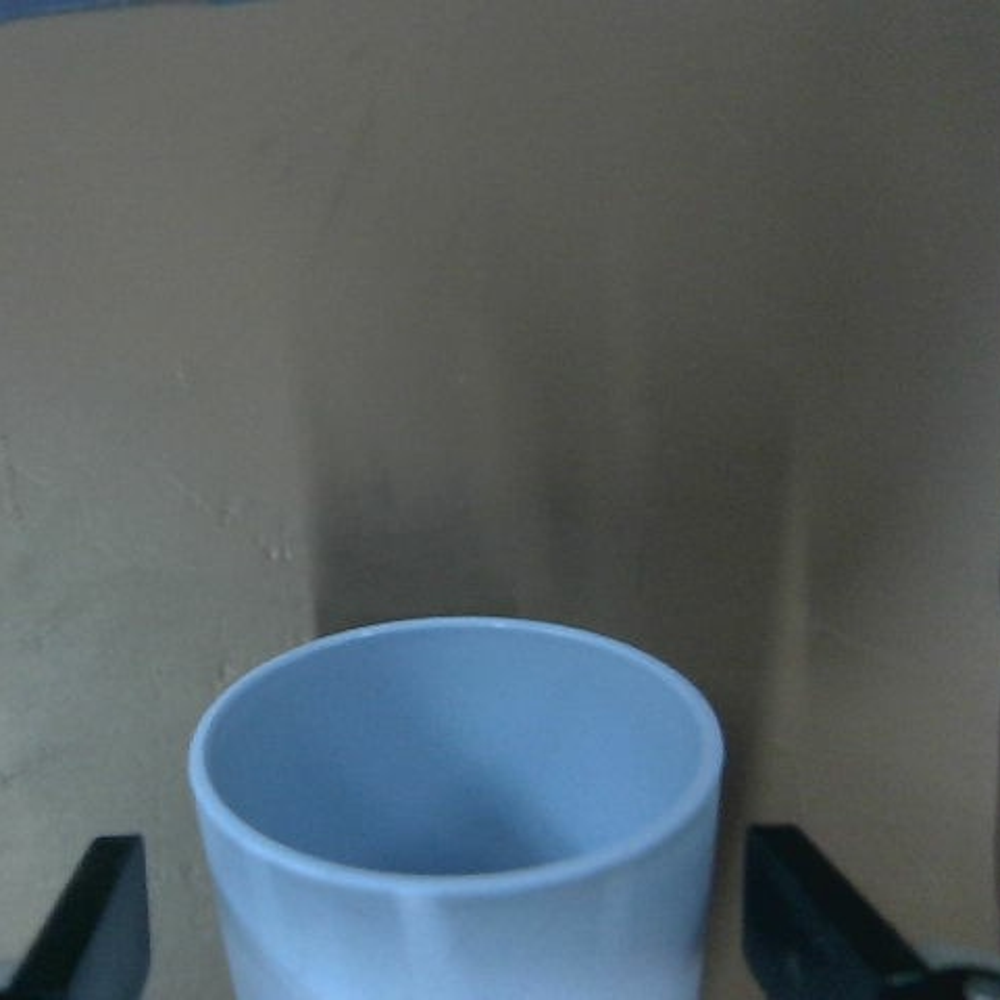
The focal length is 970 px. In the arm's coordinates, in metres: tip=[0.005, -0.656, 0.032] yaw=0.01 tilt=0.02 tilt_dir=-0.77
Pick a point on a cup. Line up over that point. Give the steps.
Cup: at (453, 807)
Going straight down, the gripper lands at: (429, 792)
Gap right in the picture ≈ 0.005 m
Gap up in the picture ≈ -0.004 m
Picture right, in the arm's axes = (cos(yaw), sin(yaw)) = (cos(0.01), sin(0.01)) = (1.000, 0.010)
Picture up, in the arm's axes = (-sin(yaw), cos(yaw)) = (-0.010, 1.000)
Move = gap right · picture right + gap up · picture up = 0.005 · (1.000, 0.010) + (-0.004) · (-0.010, 1.000) = (0.005, -0.004) m
Target = tip + move = (0.005, -0.656) + (0.005, -0.004) = (0.010, -0.660) m
Length of the move = √(0.005² + (-0.004)²) = 0.006 m
Lined up before the move (within 0.02 m)? 0.006 < 0.02, so yes
